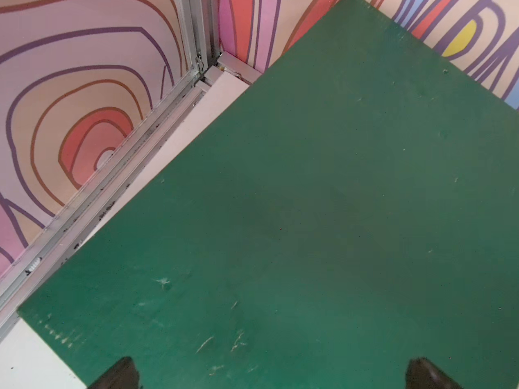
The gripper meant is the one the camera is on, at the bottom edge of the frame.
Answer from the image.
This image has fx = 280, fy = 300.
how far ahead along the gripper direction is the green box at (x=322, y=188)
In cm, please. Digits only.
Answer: 11.5
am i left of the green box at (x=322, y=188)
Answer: Yep.
